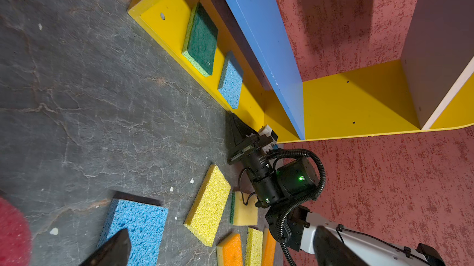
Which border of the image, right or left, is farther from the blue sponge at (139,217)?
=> Right.
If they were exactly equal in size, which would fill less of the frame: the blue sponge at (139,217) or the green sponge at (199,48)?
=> The green sponge.
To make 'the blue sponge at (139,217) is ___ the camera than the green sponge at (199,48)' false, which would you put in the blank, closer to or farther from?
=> Farther from.
